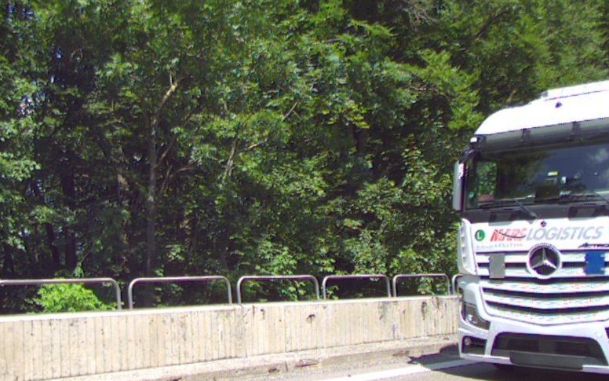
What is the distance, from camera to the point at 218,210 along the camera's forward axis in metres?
17.7

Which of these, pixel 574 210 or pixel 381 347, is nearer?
pixel 574 210

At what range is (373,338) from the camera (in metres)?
13.3

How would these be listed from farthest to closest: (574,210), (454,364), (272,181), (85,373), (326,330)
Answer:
(272,181) → (326,330) → (454,364) → (574,210) → (85,373)

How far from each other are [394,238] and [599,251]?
17.1 meters

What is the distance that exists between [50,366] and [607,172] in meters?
8.18

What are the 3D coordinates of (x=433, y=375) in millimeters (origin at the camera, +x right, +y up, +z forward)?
(1585, -2288, 10466)

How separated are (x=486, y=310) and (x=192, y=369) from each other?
3949 millimetres

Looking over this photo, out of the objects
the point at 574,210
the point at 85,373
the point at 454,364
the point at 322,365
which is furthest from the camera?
the point at 454,364

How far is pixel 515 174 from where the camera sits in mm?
12244

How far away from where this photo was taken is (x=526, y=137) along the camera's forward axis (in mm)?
10758

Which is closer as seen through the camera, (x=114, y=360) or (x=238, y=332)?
(x=114, y=360)

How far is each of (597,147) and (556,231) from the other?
226cm

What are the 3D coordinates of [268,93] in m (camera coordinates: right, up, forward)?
(-0.98, 2.33, 20.10)

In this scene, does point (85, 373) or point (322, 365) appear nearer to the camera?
point (85, 373)

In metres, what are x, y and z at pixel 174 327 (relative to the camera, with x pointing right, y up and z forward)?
(-1.66, -1.69, 9.89)

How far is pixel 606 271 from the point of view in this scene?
9.91m

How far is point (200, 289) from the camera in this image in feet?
62.8

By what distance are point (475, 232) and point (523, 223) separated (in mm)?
643

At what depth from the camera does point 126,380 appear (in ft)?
27.1

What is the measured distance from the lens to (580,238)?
1013 centimetres

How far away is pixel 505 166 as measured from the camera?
1210cm

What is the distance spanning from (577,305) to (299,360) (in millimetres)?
3403
